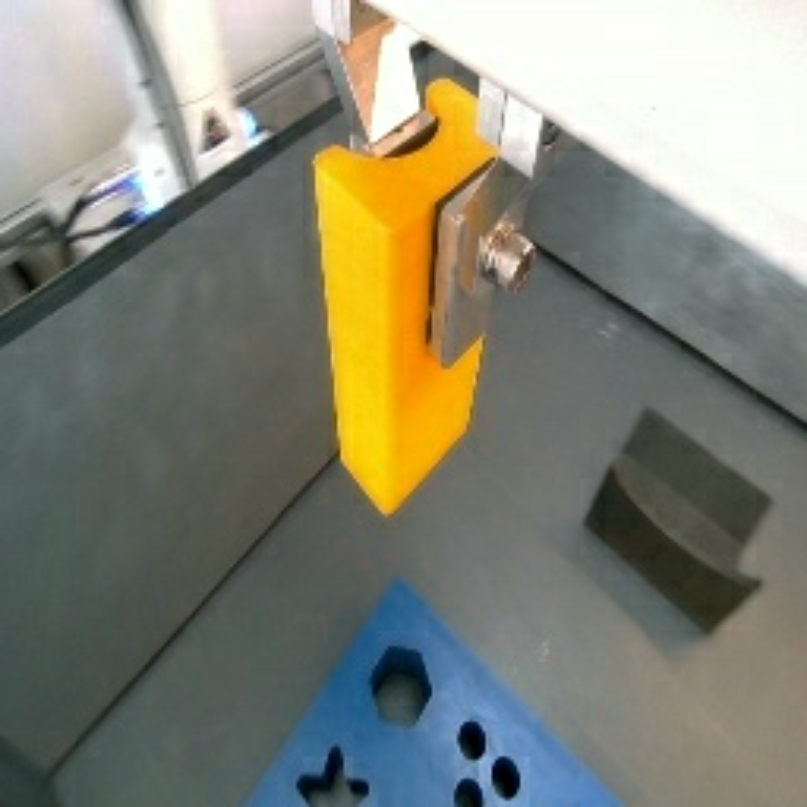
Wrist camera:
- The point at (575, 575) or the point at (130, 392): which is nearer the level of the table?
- The point at (575, 575)
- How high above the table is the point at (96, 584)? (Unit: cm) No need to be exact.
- 6 centimetres
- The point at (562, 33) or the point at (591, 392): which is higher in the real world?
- The point at (562, 33)
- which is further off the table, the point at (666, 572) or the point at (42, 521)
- The point at (42, 521)
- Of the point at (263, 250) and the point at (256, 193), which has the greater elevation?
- The point at (256, 193)
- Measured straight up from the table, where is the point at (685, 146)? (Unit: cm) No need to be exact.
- 37 centimetres
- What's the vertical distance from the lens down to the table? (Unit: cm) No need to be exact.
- 41 centimetres
